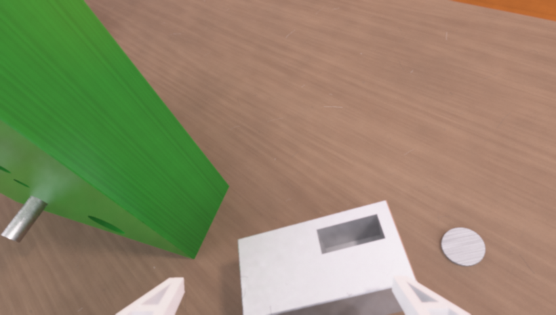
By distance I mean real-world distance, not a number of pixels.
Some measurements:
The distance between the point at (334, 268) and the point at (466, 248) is 6.9 cm.
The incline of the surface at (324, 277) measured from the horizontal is 0°.
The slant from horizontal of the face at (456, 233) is 0°.
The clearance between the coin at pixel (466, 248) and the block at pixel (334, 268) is 2.0 cm.
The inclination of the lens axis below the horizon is 51°.
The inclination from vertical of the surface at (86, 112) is 0°.
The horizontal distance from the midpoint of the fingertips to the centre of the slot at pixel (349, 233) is 3.1 cm.
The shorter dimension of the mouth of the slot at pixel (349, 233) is 1.1 cm.
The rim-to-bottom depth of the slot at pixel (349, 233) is 2.1 cm.
